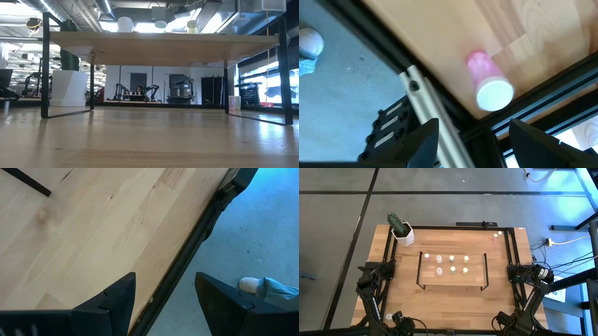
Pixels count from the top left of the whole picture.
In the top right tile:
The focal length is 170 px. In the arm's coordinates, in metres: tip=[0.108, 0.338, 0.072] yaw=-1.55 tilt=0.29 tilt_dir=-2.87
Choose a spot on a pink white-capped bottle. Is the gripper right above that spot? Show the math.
Pink white-capped bottle: at (484, 79)
Going straight down, the gripper lands at: (465, 67)
Gap right in the image ≈ 0.008 m
Gap up in the image ≈ 0.017 m, ignoring height (the point only appears below the landing spot because of the viewpoint)
Image right, in the arm's axes = (cos(yaw), sin(yaw)) = (cos(-1.55), sin(-1.55)) = (0.021, -1.000)
Image up, in the arm's axes = (-sin(yaw), cos(yaw)) = (1.000, 0.021)
Move = gap right × image right + gap up × image up = 0.008 × (0.021, -1.000) + 0.017 × (1.000, 0.021) = (0.017, -0.008) m
Target = tip + move = (0.108, 0.338) + (0.017, -0.008) = (0.125, 0.330) m
Distance to move = √(0.017² + (-0.008)²) = 0.019 m
Lined up (within 0.02 m)? 0.019 < 0.02, so yes
